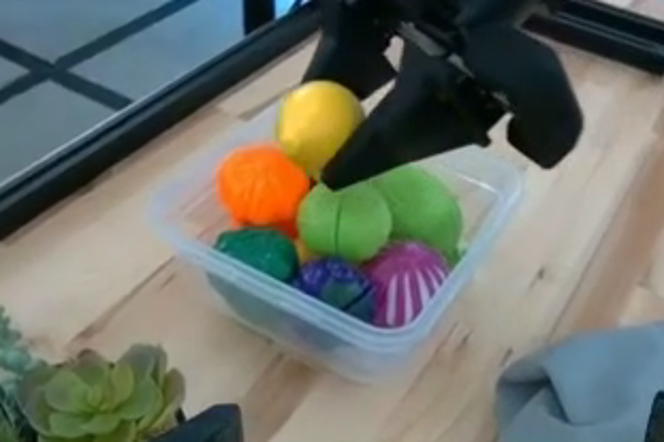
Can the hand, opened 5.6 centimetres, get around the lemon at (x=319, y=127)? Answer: Yes
